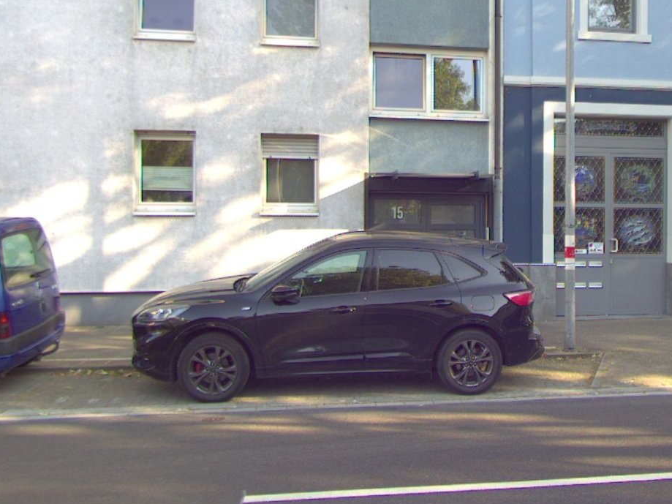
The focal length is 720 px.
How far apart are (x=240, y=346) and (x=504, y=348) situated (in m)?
2.80

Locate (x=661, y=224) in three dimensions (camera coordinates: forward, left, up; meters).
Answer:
(12.78, -6.10, 0.50)

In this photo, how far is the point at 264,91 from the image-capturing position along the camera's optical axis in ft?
40.3

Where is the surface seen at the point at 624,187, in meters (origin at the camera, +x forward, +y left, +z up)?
(12.79, -5.37, 1.15)

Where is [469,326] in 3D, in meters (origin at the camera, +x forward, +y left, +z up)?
(7.68, -1.44, -0.78)

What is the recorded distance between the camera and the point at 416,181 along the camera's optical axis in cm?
1252

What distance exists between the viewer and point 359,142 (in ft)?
40.7

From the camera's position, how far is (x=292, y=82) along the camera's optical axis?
12.3m

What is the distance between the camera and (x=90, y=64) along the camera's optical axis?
12207 mm

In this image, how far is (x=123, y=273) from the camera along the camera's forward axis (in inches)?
487

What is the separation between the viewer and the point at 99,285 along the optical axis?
1236cm

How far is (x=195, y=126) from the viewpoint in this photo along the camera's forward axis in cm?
1229

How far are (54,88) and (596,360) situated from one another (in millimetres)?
9253

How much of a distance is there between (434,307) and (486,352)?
0.74m

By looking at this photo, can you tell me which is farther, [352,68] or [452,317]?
[352,68]

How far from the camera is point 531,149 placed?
40.9 feet

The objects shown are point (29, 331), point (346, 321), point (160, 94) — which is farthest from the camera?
point (160, 94)

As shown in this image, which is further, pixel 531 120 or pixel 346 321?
pixel 531 120

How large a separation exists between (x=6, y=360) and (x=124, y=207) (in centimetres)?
467

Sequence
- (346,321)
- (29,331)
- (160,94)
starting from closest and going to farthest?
(346,321) → (29,331) → (160,94)

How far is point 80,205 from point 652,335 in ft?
30.2

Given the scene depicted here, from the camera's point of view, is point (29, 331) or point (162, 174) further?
point (162, 174)

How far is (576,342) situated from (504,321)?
270 cm
